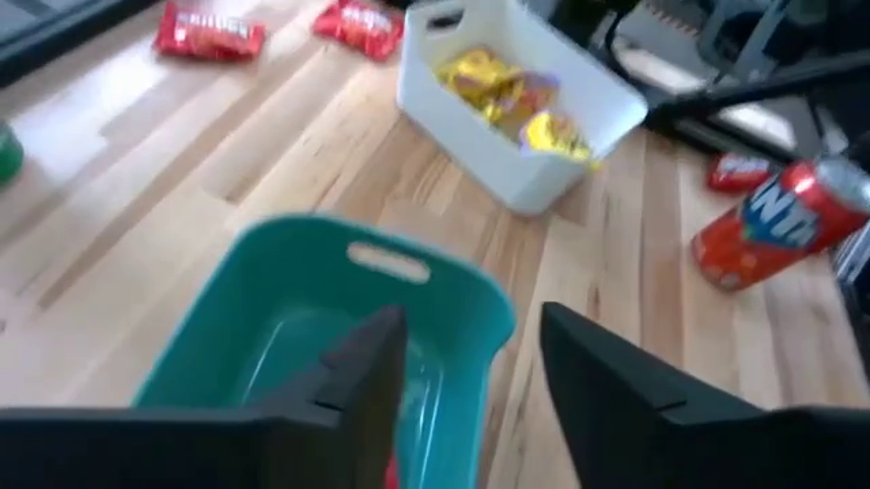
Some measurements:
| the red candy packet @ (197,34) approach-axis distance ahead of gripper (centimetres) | 31.9 |
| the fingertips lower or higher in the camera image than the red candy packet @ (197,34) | lower |
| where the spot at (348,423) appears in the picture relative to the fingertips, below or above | below |
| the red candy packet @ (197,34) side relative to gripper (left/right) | left |
